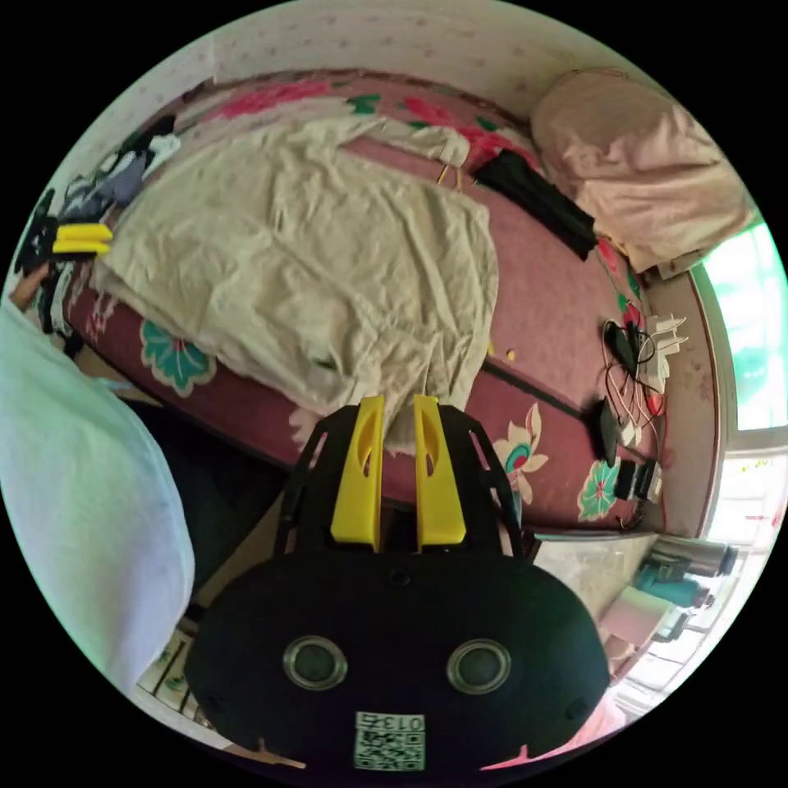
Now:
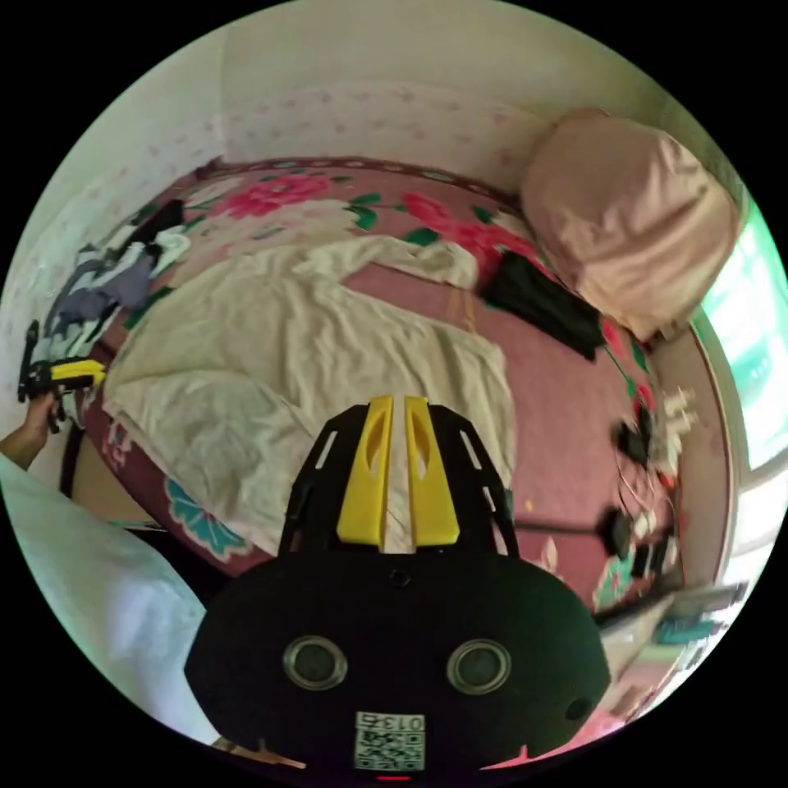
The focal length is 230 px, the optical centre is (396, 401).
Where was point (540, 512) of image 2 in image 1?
[523, 367]
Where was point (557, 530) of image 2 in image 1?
[542, 396]
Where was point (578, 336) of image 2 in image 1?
[569, 228]
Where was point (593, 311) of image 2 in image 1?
[587, 217]
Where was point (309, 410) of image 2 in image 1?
[290, 233]
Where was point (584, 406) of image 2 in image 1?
[571, 289]
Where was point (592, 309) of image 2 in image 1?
[587, 215]
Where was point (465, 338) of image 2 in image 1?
[452, 194]
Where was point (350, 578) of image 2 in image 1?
on the gripper
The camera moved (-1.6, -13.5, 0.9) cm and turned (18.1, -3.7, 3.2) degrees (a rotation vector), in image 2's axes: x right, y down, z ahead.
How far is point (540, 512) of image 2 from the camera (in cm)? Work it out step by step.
In image 1: (523, 367)
Lens distortion: too large to triangulate
Depth by eye ≈ 28.3 cm
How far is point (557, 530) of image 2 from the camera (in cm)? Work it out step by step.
In image 1: (542, 396)
Lens distortion: too large to triangulate
Depth by eye ≈ 27.4 cm
